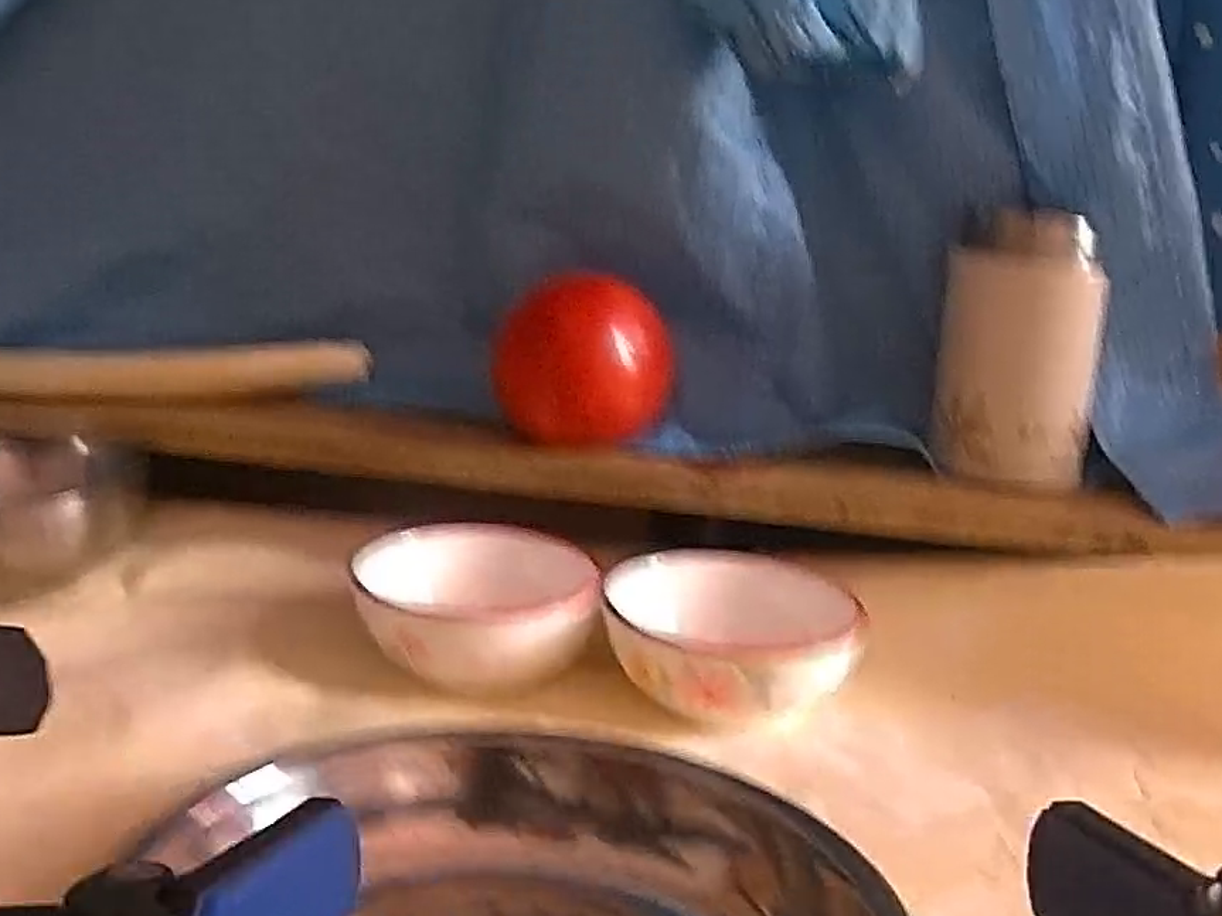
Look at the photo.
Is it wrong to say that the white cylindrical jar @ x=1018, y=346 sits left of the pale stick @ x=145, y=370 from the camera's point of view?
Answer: yes
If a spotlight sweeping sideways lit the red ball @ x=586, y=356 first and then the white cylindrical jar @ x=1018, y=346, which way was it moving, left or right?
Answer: right
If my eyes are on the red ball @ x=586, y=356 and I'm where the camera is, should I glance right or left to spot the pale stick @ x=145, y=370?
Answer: left
